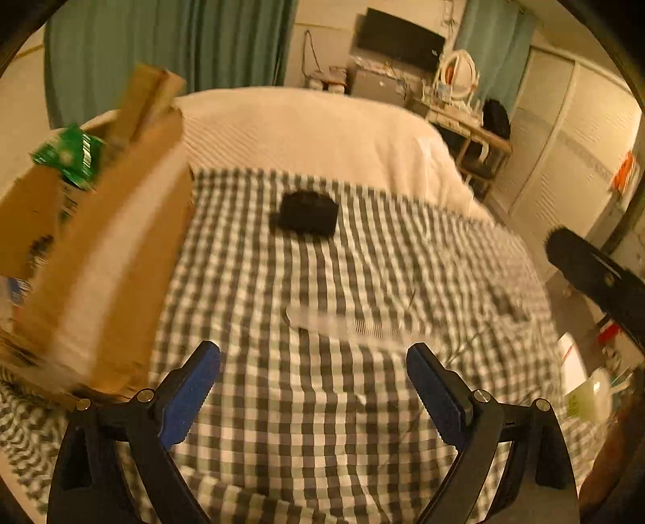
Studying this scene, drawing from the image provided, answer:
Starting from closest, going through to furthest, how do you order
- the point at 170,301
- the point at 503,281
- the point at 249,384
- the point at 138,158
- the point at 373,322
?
the point at 138,158, the point at 249,384, the point at 170,301, the point at 373,322, the point at 503,281

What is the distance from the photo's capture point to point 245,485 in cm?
13.6

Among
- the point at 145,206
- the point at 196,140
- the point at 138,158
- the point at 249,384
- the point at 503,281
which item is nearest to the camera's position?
the point at 138,158

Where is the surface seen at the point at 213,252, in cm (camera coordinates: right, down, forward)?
(-11.1, -2.7, 26.1)

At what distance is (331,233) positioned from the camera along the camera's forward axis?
11.84 inches

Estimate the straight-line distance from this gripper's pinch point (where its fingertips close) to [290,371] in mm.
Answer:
84

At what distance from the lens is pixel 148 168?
148 mm

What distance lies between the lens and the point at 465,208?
389mm

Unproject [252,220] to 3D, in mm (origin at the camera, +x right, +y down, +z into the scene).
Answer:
(-76, -71, 302)

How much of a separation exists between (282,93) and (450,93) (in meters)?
2.028

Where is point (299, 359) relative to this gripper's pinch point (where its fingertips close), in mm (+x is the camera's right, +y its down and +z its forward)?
(-12, 38, 78)

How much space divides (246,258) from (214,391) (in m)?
0.148

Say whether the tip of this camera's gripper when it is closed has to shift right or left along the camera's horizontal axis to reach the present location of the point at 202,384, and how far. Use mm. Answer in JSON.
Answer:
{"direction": "left", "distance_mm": 44}

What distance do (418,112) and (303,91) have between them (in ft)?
5.506

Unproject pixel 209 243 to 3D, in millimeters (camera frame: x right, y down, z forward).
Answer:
(-119, -38, 268)

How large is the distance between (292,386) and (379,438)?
0.088m

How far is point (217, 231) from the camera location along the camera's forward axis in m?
0.280

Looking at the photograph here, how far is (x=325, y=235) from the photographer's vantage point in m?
0.303

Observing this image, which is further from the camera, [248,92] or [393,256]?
[248,92]

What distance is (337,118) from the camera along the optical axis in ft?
1.436

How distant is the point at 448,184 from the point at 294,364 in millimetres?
461

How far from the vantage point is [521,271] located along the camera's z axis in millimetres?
293

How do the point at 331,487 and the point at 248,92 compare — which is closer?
the point at 331,487

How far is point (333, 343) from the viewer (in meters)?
0.223

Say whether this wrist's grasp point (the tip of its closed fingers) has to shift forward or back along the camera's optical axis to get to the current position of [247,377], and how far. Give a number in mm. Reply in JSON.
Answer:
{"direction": "forward", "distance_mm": 57}

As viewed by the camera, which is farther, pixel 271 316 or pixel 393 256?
pixel 393 256

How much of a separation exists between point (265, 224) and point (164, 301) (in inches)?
6.01
